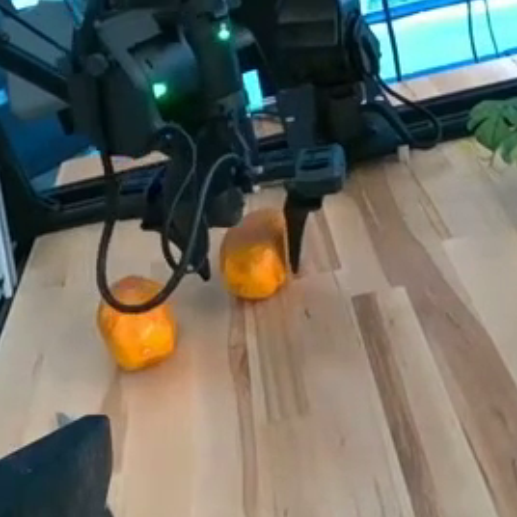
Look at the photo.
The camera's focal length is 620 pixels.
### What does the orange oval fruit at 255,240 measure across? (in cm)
5.5

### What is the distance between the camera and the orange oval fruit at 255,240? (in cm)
51.8

